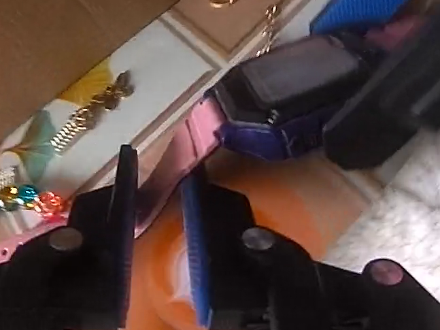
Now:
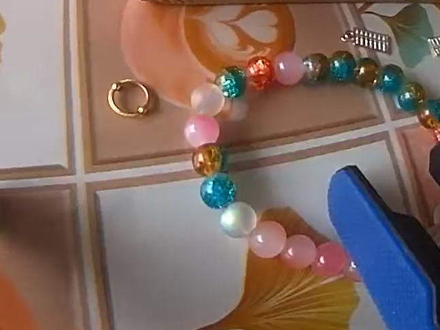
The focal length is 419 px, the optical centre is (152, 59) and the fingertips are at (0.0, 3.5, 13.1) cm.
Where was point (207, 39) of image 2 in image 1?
out of view
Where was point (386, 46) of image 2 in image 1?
[14, 174]
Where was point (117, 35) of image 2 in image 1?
out of view
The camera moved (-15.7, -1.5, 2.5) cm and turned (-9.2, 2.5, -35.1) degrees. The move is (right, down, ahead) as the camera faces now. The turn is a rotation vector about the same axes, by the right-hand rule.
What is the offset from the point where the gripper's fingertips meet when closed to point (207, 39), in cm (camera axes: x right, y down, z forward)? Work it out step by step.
Same point in image 1: out of view, so can't triangulate
Estimated depth: about 13.9 cm
Right of the camera = (x - centre x) * depth / focal length = (207 - 152) * 13.9 / 419 = 1.8 cm
Down from the camera = (y - centre y) * depth / focal length = (39 - 59) * 13.9 / 419 = -0.7 cm
From the fingertips = (right, down, depth) - fingertips = (1.8, -0.7, 13.9) - (0.0, 3.5, 13.1) = (1.8, -4.2, 0.8) cm
If I closed now, would that point be between the fingertips? no
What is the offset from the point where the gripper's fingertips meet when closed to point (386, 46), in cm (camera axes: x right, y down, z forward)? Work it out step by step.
Same point in image 1: (14, 174)
Lens distortion: too large to triangulate
Estimated depth: about 13.5 cm
Right of the camera: about 8.5 cm
Down from the camera: about -0.5 cm
From the fingertips = (right, down, depth) - fingertips = (8.5, -0.5, 13.5) - (0.0, 3.5, 13.1) = (8.5, -4.0, 0.4) cm
If I closed now, would that point be between the fingertips? no
